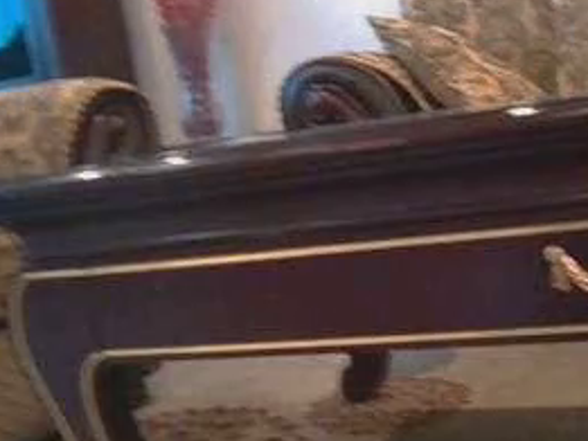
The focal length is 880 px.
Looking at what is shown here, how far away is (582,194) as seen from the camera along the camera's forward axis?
2.362 ft

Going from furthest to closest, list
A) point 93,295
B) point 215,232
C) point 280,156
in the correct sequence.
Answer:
point 93,295 → point 215,232 → point 280,156

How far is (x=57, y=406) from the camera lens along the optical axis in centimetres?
102.7

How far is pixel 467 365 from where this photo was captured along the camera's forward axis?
1731mm

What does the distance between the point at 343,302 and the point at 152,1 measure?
2.71m

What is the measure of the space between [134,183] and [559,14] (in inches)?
67.30

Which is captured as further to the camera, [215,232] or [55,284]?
[55,284]

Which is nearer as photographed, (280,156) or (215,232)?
(280,156)

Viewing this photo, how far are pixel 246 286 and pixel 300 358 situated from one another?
116.0 cm

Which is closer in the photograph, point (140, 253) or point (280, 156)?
point (280, 156)

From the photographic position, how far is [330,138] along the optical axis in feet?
2.58

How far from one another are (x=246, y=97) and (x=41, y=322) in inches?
90.10

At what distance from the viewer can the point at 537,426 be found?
1353 millimetres

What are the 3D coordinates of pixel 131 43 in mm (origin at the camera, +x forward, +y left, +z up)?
(3413, 586, 647)

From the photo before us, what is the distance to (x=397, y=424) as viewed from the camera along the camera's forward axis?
148.6 centimetres

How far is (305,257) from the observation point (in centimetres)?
84.9

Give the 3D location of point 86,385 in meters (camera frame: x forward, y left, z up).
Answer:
(1.006, 0.227, -0.185)

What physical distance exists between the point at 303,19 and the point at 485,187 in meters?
2.43

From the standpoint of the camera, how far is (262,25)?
3.16 metres

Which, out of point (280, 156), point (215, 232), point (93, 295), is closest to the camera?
point (280, 156)

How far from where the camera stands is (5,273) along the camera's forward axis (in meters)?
1.49

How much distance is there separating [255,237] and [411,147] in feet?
0.64

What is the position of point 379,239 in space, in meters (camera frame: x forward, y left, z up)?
(0.812, -0.079, -0.018)
